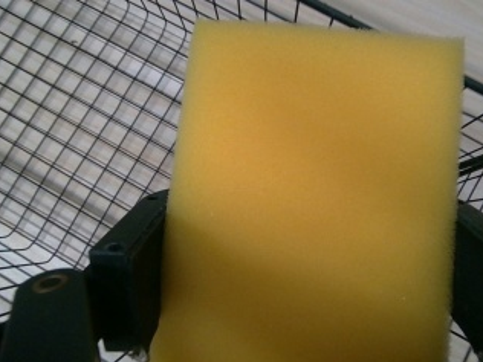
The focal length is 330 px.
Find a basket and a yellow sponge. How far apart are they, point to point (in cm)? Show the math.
Basket: at (64, 69), depth ≈ 19.0 cm
Yellow sponge: at (307, 265), depth ≈ 6.7 cm
Difference in the image plane ≈ 14.8 cm
Depth difference = 19.0 - 6.7 = 12.3 cm
Distance = √(difference in the image plane² + depth difference²) = √(14.8² + 12.3²) = 19.2 cm
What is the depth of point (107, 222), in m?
0.18
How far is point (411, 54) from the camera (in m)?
0.07
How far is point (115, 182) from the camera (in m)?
0.18
